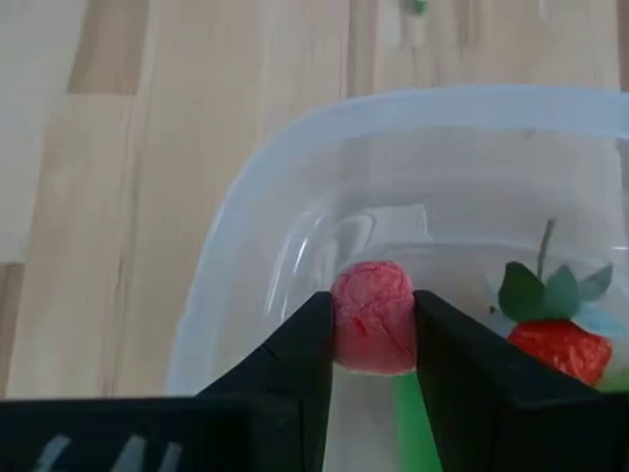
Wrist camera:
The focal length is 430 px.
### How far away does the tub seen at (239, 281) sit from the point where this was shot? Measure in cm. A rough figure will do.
Approximately 16cm.

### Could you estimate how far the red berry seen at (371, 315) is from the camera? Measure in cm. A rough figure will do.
Approximately 10cm.

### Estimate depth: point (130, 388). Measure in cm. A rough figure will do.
Approximately 16cm.

